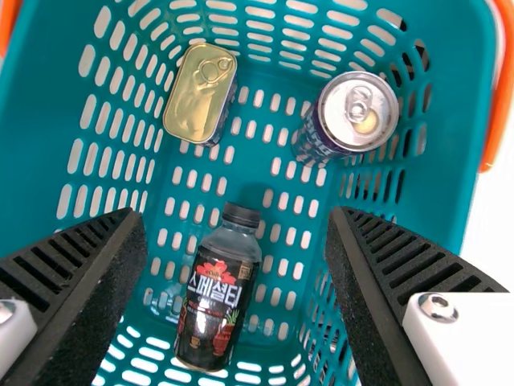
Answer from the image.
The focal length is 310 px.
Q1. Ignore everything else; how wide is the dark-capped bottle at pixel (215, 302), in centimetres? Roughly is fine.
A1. 6

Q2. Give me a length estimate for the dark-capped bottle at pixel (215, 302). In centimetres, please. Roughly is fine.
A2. 16

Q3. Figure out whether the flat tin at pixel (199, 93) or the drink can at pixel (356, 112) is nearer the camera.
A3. drink can

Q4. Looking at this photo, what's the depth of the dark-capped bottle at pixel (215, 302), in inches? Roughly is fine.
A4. 12

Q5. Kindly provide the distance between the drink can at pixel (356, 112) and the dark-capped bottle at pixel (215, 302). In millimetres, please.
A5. 210

